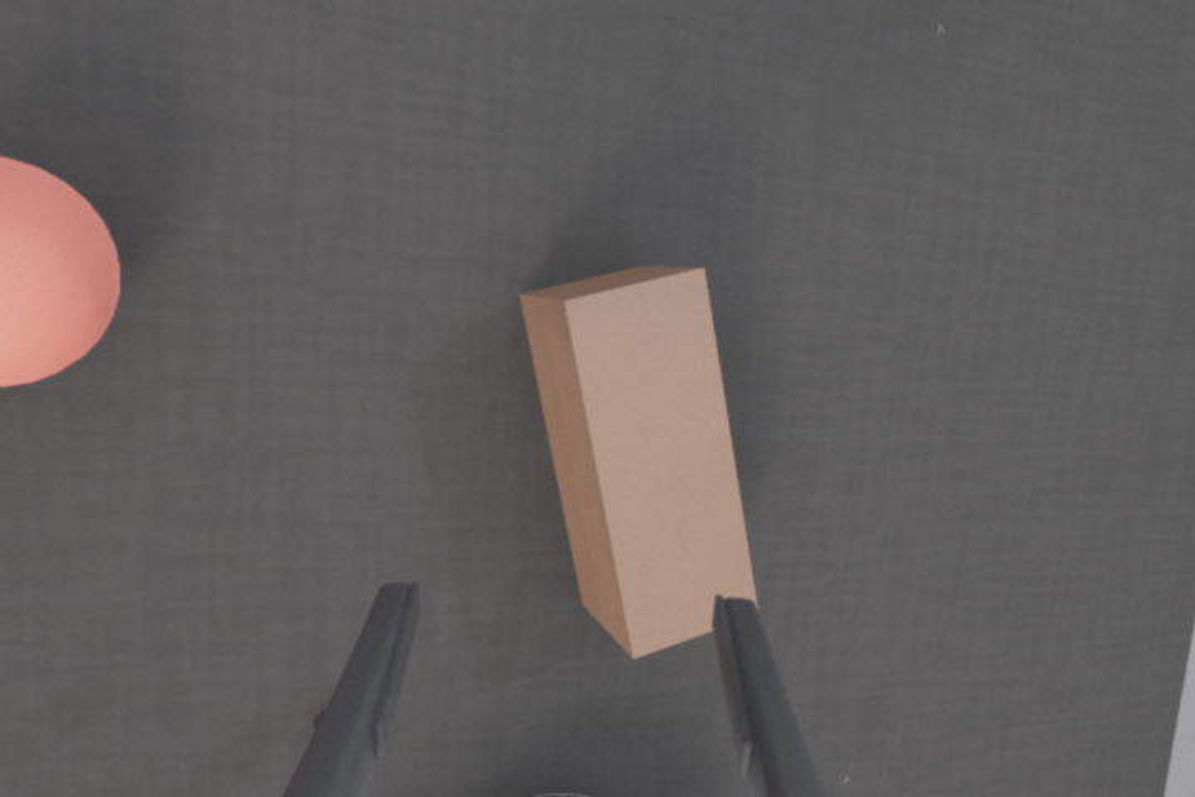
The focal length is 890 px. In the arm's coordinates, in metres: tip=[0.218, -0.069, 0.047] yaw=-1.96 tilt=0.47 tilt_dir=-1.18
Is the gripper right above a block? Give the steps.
Block: at (641, 450)
Where the gripper would land: (467, 492)
Gap right in the image ≈ 0.035 m
Gap up in the image ≈ 0.018 m
Image right, in the arm's axes = (cos(yaw), sin(yaw)) = (cos(-1.96), sin(-1.96)) = (-0.379, -0.925)
Image up, in the arm's axes = (-sin(yaw), cos(yaw)) = (0.925, -0.379)
Move = gap right × image right + gap up × image up = 0.035 × (-0.379, -0.925) + 0.018 × (0.925, -0.379) = (0.003, -0.039) m
New position = tip + move = (0.218, -0.069) + (0.003, -0.039) = (0.221, -0.108) m
Length of the move = √(0.003² + (-0.039)²) = 0.039 m
Lined up (within 0.02 m)? 0.039 ≥ 0.02, so no
